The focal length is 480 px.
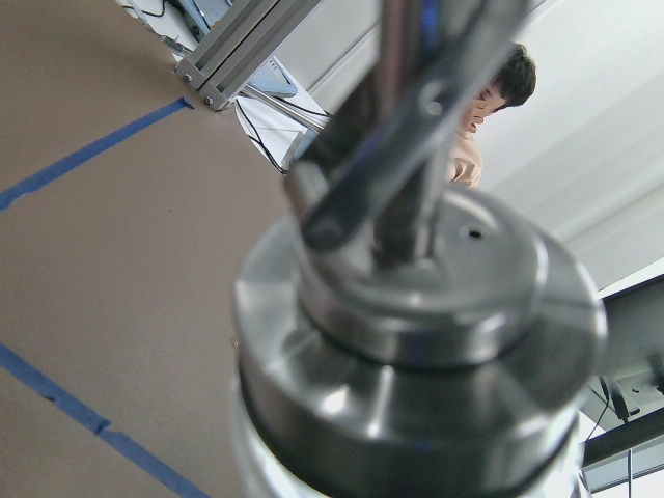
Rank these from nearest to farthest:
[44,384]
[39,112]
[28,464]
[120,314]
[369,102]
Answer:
[369,102] < [28,464] < [44,384] < [120,314] < [39,112]

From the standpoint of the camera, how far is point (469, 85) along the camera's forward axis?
0.342 feet

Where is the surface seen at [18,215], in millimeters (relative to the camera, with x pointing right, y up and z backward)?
(-193, 20, -294)

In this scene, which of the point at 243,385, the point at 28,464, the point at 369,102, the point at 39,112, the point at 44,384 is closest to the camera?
the point at 369,102

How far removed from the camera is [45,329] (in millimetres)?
266

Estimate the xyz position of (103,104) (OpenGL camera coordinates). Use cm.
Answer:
(-19.9, 12.4, -41.5)

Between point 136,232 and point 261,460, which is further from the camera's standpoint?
point 136,232

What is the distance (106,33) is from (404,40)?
0.48 metres

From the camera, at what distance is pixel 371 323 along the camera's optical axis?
0.12 meters

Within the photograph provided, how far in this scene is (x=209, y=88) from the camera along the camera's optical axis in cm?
53.6

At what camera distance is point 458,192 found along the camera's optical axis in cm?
15.1

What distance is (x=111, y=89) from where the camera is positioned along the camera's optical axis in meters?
0.44

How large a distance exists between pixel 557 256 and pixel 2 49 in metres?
0.41

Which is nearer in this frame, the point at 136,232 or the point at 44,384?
the point at 44,384

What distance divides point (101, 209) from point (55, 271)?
71 millimetres

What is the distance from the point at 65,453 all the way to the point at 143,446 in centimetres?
4.3

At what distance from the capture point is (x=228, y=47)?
1.676ft

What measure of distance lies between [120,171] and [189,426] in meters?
0.21

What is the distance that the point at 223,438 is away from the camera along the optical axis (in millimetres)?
315

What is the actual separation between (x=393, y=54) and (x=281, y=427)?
95 mm

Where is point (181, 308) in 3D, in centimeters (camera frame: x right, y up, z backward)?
(-11.1, -4.5, -35.1)

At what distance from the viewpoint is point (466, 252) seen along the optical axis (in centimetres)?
13.3

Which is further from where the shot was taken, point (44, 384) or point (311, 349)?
point (44, 384)
